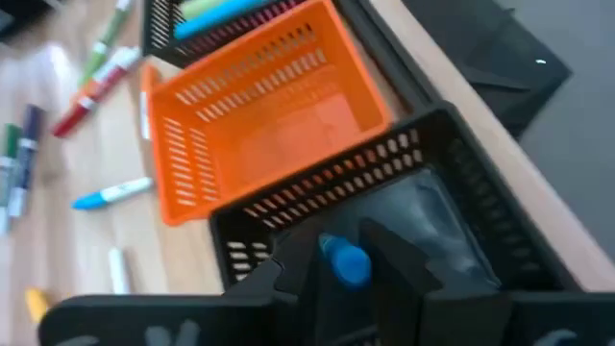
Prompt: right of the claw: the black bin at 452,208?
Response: yep

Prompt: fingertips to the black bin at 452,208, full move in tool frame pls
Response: right by 8.0 cm / down by 3.3 cm / forward by 8.0 cm

